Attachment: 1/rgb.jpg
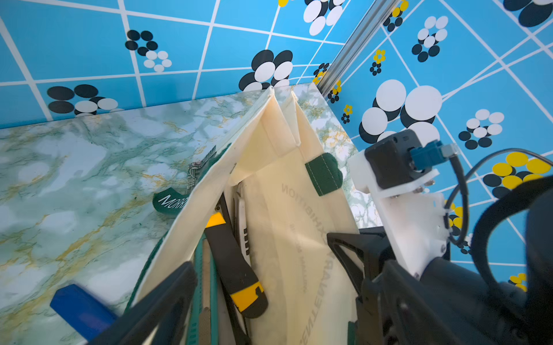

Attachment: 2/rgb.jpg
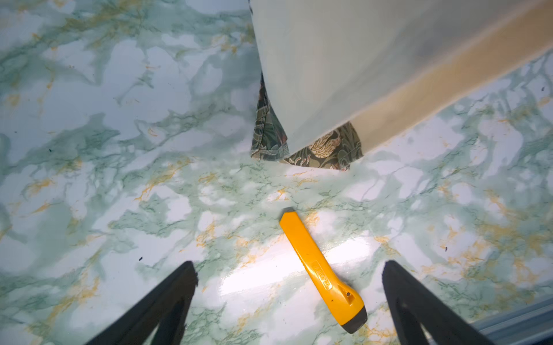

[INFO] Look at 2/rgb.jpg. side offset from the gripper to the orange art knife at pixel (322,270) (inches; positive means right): 1.7
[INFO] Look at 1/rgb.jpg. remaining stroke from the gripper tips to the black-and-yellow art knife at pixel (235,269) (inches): 4.7
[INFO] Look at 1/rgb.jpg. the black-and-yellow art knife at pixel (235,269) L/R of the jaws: left
